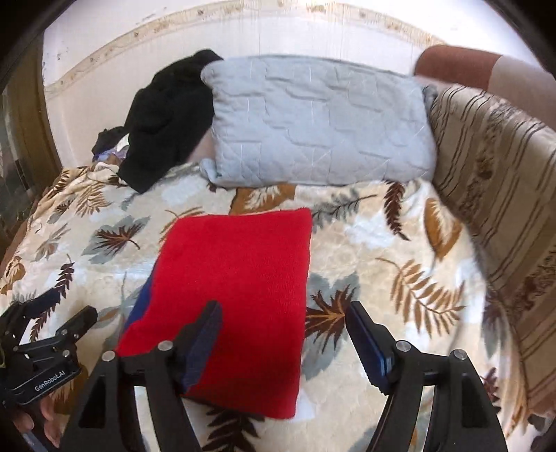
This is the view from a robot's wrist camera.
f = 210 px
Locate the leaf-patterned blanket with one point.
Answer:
(399, 278)
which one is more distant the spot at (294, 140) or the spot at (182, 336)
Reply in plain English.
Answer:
Looks like the spot at (294, 140).
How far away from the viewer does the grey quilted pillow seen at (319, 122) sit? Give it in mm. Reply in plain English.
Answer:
The depth is 397 mm.
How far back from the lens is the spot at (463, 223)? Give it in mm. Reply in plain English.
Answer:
It's roughly 338 mm from the lens.
